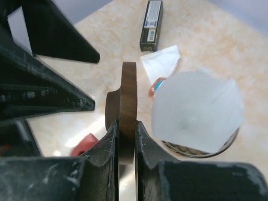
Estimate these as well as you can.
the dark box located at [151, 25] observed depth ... 51.4 centimeters.
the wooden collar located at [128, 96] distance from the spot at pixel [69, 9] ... 66.1 centimeters.
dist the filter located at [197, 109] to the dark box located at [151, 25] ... 40.2 centimeters.
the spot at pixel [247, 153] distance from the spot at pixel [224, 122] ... 25.7 centimeters.
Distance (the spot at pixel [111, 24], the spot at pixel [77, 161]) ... 63.9 centimeters.
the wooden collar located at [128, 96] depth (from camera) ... 12.3 centimeters.
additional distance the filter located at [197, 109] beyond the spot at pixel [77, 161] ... 16.0 centimeters.
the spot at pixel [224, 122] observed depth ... 18.7 centimeters.
